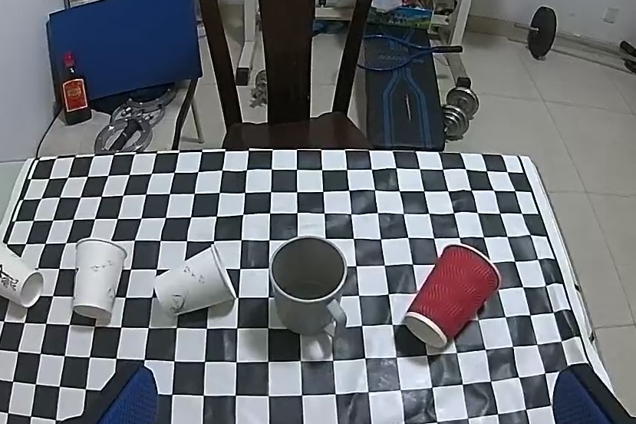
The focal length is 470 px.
If the gripper drifted off the grey mug and ended up over the white paper cup near (100, 259), which way did it drift, right or left?
=> left
In a mirror-image copy of the picture, is the grey mug farther right than the white paper cup near (100, 259)?
=> no
